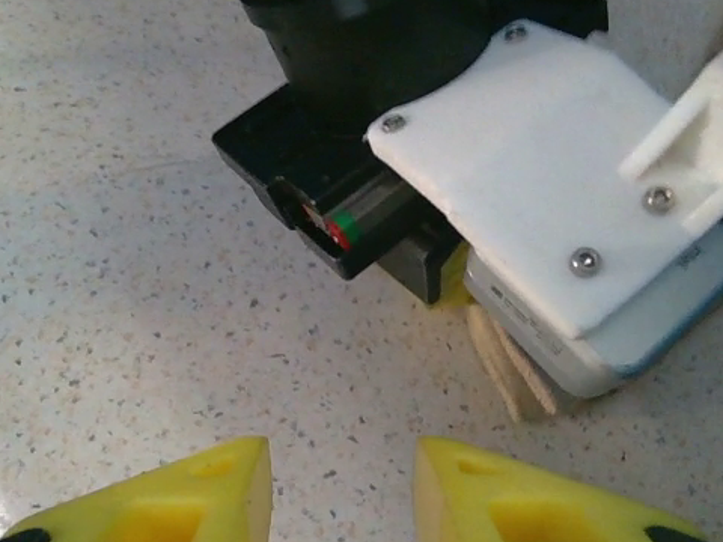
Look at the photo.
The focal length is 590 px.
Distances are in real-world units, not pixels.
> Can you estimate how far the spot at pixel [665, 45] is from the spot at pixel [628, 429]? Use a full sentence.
The spot at pixel [665, 45] lies at a distance from the spot at pixel [628, 429] of about 21.3 centimetres.
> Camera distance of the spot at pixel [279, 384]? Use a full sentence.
From the lens, the spot at pixel [279, 384] is about 22.3 centimetres away.
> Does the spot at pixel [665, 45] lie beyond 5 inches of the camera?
yes
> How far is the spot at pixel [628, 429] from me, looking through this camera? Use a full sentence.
The camera sees the spot at pixel [628, 429] at a depth of 21.6 centimetres.
